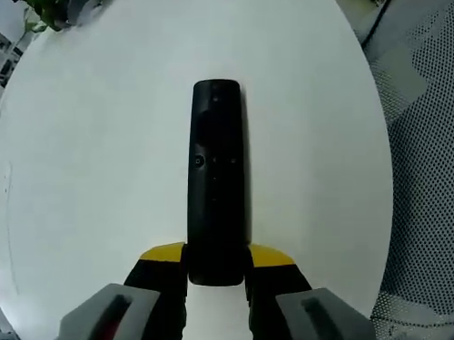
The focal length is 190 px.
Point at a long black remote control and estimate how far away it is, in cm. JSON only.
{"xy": [215, 215], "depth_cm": 11.3}
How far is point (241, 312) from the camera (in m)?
0.11
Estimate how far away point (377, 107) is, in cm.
13.1
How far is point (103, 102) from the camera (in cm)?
18.6
